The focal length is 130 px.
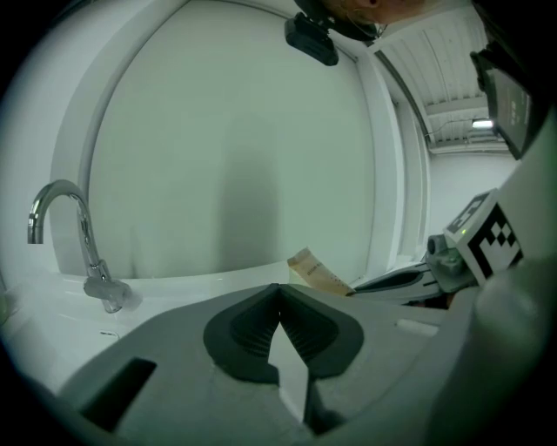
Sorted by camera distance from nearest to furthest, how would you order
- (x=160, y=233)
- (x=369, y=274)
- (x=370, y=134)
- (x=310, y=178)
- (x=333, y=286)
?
(x=333, y=286), (x=160, y=233), (x=310, y=178), (x=370, y=134), (x=369, y=274)

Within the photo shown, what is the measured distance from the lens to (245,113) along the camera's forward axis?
1.288ft

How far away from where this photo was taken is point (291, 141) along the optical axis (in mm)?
493

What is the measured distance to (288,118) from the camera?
0.470m

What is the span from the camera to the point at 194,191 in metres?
0.361

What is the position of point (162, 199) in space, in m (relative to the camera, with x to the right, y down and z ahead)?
(-0.352, -0.070, 0.318)

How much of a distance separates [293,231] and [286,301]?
0.464 m

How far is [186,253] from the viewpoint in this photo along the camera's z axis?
0.368m

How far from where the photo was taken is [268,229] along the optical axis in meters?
0.494

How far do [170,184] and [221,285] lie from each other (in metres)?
0.331

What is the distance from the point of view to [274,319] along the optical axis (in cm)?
9.2

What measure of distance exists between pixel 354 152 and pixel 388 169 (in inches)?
13.38

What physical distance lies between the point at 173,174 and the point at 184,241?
0.694ft

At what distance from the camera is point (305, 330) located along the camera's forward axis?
6.8 cm

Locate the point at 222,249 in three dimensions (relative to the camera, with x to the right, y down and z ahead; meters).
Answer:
(-0.192, 0.094, 0.422)

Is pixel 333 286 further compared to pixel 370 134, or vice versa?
pixel 370 134

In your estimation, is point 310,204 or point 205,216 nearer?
point 205,216
